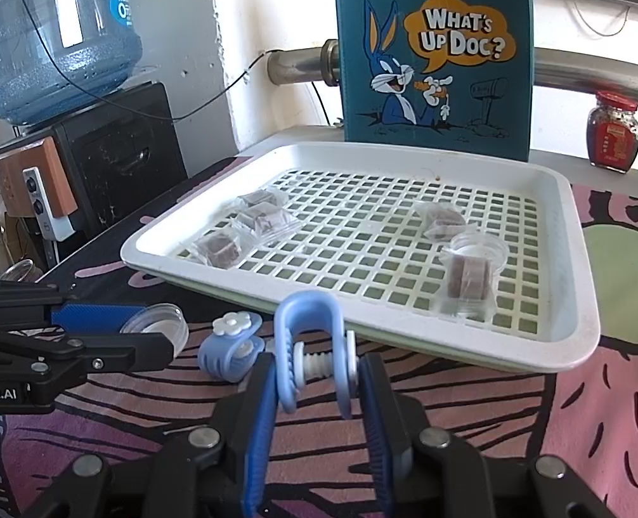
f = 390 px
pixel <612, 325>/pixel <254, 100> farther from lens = Pixel <254, 100>.
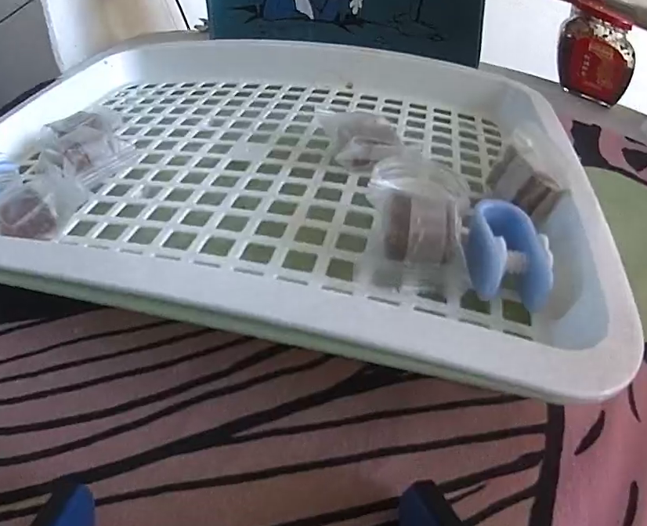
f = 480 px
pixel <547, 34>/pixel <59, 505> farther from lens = Pixel <547, 34>.
